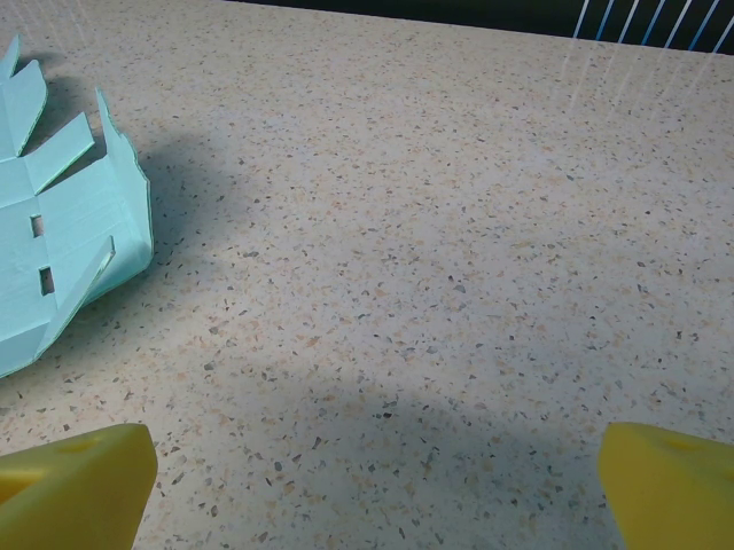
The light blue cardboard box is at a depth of 8.7 inches.
